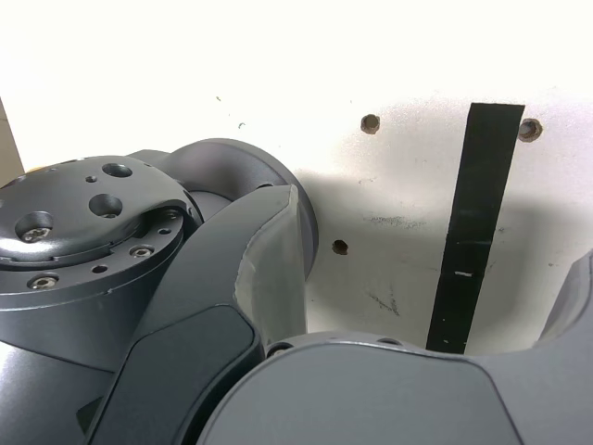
Checking: how far is pixel <263, 119> from pixel <391, 102> (centimetres)? Digits only.
Answer:
6.2
Pixel <263, 119> — depth (centimetres)? Digits only.
Answer:
18.0
depth of pixel <377, 58>
Give it in centimetres. Digits only.
Answer:
15.3
What depth would a depth sensor at the camera report for pixel <477, 205> (centimetres)? Digits only.
Answer:
16.4
Does the camera see pixel <391, 102> from a shorter distance than pixel <161, 346>? Write 1 for yes and 0 for no.
Answer:
0
